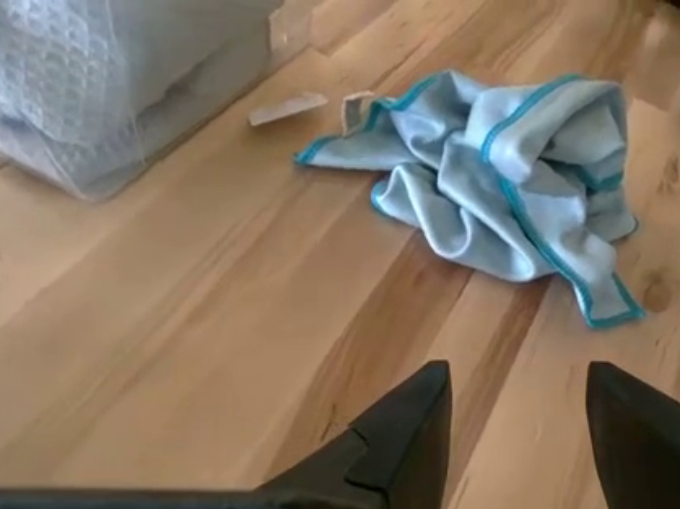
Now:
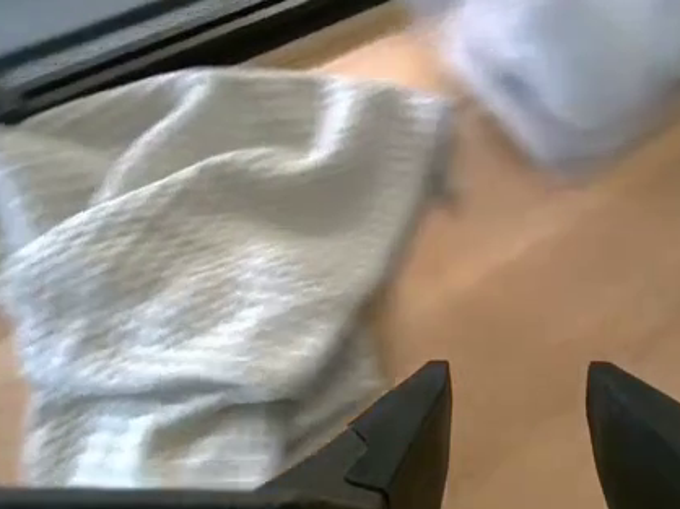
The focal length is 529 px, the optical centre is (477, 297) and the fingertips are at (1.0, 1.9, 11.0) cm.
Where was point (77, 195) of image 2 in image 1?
out of view
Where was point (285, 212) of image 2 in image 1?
out of view
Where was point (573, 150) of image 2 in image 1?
[99, 168]
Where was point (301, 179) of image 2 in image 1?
out of view
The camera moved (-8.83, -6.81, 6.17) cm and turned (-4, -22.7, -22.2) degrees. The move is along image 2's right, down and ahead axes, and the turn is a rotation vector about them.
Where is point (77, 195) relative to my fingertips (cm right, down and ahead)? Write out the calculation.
Match in image 1: out of view, so can't triangulate
Estimated depth ~ 23.9 cm
Right of the camera ~ -18.4 cm
Down from the camera ~ -4.7 cm
From the fingertips = (right, down, depth) - fingertips = (-18.4, -4.7, 23.9) - (1.0, 1.9, 11.0) = (-19.4, -6.6, 12.9) cm
Between the fingers? no
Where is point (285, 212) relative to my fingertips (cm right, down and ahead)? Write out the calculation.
Match in image 1: out of view, so can't triangulate
Estimated depth ~ 24.3 cm
Right of the camera = (x - centre x) * depth / focal length = (285 - 477) * 24.3 / 529 = -8.8 cm
Down from the camera = (y - centre y) * depth / focal length = (212 - 297) * 24.3 / 529 = -3.9 cm
From the fingertips = (right, down, depth) - fingertips = (-8.8, -3.9, 24.3) - (1.0, 1.9, 11.0) = (-9.8, -5.8, 13.3) cm
Between the fingers? no
